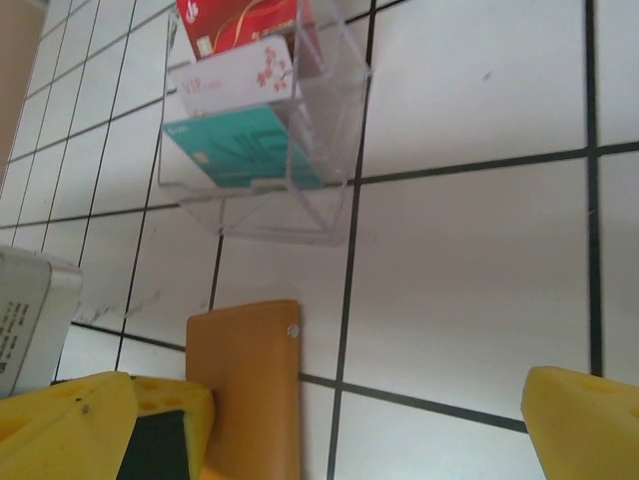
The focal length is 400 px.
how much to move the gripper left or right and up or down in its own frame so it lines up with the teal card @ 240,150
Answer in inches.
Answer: Left: 1.7 inches; up: 0.9 inches
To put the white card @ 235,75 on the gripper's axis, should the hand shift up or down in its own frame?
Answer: Up
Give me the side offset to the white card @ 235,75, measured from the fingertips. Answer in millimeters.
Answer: Left: 45 millimeters
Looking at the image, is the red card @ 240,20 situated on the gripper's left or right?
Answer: Left
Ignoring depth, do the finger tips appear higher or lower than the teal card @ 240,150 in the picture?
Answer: Lower
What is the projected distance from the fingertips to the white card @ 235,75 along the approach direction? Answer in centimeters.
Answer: 14.5 centimeters
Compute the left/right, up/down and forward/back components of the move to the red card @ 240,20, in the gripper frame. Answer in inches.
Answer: Left: 1.7 inches; up: 3.3 inches; forward: 6.2 inches
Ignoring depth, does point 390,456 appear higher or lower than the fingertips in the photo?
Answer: Lower
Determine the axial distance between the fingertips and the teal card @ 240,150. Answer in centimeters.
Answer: 13.9 centimeters
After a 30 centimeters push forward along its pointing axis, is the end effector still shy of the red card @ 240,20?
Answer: No
